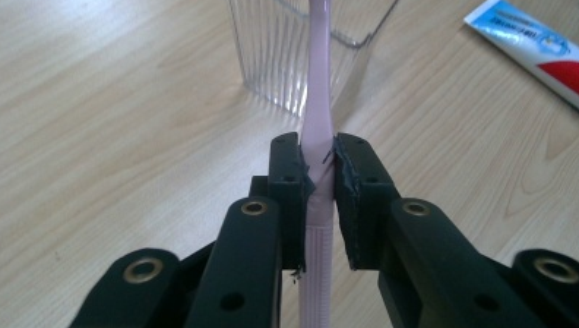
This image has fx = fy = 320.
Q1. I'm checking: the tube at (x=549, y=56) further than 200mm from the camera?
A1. Yes

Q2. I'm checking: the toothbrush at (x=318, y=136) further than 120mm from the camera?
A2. No

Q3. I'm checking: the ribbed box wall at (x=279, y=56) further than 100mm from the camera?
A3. Yes

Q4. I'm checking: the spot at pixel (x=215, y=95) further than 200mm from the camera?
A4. Yes

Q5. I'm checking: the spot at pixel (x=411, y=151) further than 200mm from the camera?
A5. Yes

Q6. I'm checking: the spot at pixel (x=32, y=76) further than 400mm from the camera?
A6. No

